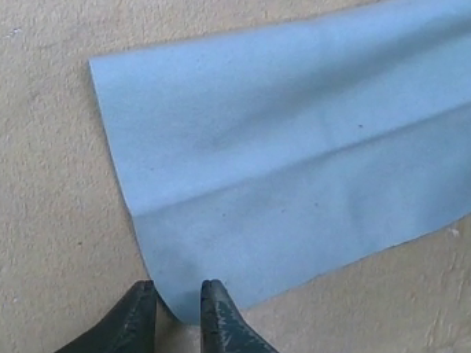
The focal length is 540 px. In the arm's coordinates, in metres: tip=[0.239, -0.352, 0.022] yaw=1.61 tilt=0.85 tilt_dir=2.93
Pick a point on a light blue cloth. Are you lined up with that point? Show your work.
Light blue cloth: pixel (284, 150)
Going straight down, the gripper lands at: (172, 288)
Gap right in the image ≈ 0.035 m
Gap up in the image ≈ 0.040 m
Image right, in the arm's axes = (cos(yaw), sin(yaw)) = (cos(1.61), sin(1.61)) = (-0.039, 0.999)
Image up, in the arm's axes = (-sin(yaw), cos(yaw)) = (-0.999, -0.039)
Move = gap right · image right + gap up · image up = 0.035 · (-0.039, 0.999) + 0.040 · (-0.999, -0.039) = (-0.041, 0.033) m
Goal = tip + move = (0.239, -0.352) + (-0.041, 0.033) = (0.198, -0.319) m
Length of the move = √((-0.041)² + 0.033²) = 0.053 m
Lined up (within 0.02 m)? 0.053 ≥ 0.02, so no
